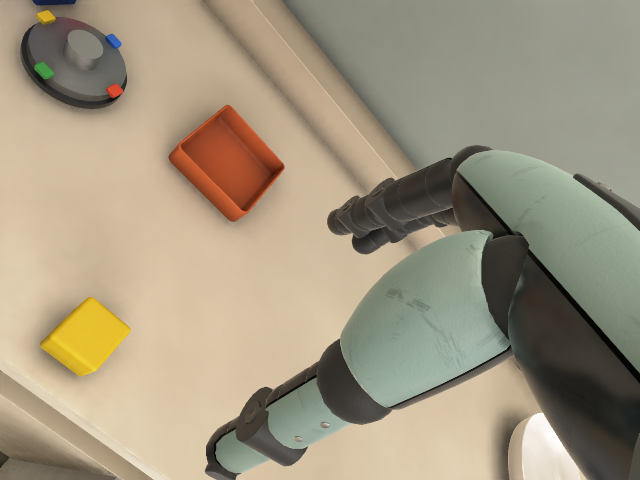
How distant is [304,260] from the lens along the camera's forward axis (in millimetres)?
660

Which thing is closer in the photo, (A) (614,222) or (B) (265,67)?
(A) (614,222)

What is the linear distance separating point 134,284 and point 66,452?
0.266 metres

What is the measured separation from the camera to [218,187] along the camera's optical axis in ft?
1.829

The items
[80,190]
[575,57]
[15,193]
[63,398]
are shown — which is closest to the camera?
[63,398]

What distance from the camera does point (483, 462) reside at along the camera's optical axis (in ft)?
2.563

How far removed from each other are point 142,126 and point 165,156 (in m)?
0.045

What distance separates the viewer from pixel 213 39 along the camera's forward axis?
686 millimetres

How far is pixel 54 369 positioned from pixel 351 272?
1.422 feet

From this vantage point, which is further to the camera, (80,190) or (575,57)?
(575,57)

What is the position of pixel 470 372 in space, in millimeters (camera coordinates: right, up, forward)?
(27, -24, 79)

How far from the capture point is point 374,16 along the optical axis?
675mm

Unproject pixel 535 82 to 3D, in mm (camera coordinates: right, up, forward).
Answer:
(314, 230, 644)

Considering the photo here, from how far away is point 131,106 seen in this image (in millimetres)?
554

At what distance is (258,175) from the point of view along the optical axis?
0.651 m

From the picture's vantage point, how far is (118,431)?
42.9 cm

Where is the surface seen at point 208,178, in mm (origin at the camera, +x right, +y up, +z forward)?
(-140, 77, 553)

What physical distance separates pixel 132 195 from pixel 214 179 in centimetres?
11.5

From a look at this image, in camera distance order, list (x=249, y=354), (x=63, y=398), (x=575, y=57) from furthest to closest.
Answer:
(x=575, y=57)
(x=249, y=354)
(x=63, y=398)

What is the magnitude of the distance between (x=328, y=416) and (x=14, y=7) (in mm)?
611

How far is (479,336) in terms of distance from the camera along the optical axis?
0.074 metres

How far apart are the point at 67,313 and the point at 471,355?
0.454 meters
